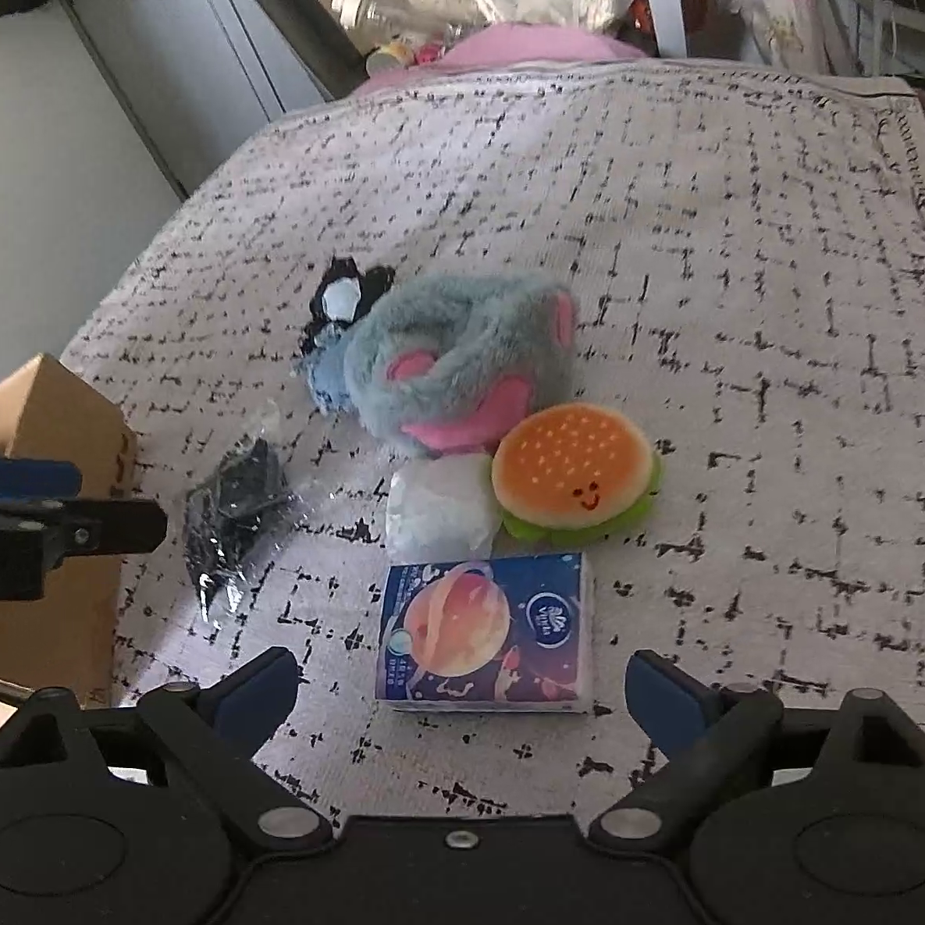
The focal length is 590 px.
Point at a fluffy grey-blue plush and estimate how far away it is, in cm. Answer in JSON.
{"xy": [461, 360], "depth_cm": 20.4}
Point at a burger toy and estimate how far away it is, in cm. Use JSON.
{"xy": [574, 472], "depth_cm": 20.2}
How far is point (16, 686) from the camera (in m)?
0.20
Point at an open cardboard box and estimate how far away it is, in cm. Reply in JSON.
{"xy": [52, 644], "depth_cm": 23.3}
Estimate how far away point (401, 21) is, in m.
0.64
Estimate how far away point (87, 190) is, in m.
1.15
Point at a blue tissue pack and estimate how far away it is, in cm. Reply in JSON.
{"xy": [485, 628], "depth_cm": 18.8}
